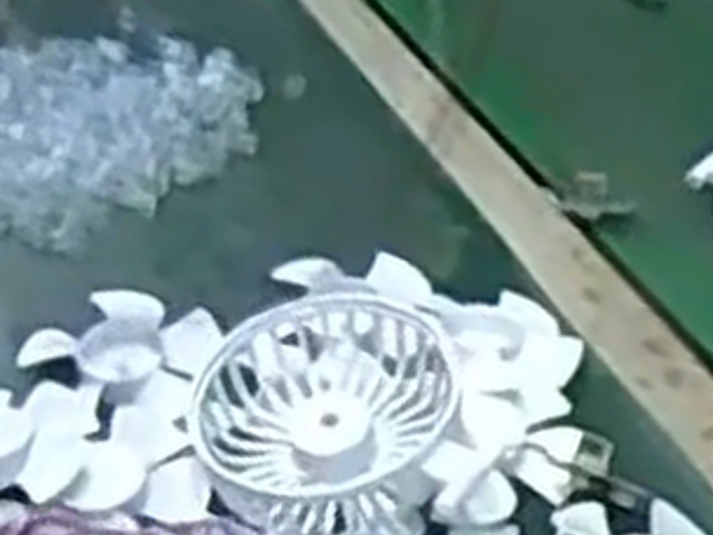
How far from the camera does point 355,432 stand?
0.609 m

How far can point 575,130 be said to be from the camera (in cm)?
82.9

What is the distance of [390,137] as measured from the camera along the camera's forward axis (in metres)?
0.806

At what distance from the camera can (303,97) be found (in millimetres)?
836

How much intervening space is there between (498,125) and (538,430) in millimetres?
237

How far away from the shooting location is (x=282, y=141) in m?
0.809

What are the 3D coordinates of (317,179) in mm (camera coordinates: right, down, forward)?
(-16, -37, 779)

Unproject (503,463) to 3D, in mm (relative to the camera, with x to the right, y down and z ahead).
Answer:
(50, 66, 618)

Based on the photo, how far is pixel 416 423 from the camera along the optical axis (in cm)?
63.2

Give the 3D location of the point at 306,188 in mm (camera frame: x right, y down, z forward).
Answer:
(-21, -33, 773)

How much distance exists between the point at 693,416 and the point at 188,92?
0.288 meters

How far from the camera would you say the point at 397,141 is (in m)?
0.804

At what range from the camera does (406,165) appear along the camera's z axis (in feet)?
2.578

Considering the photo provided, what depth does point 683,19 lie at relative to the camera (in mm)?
913
